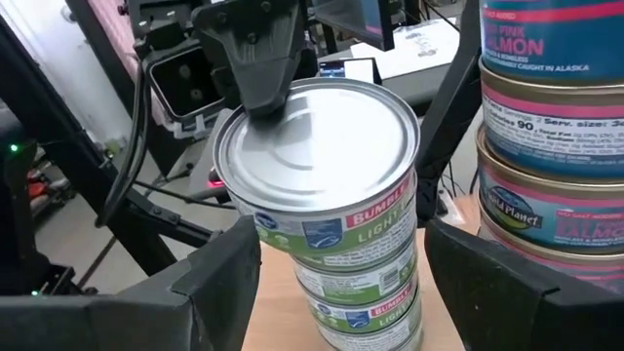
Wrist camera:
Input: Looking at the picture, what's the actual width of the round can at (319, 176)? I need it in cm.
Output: around 8.3cm
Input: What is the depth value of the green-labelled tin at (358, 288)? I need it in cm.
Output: around 17.5cm
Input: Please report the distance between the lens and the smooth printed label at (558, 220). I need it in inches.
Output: around 5.5in
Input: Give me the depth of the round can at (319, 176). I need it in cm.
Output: around 12.4cm
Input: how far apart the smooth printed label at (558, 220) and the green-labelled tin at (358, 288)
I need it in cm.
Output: around 10.1cm
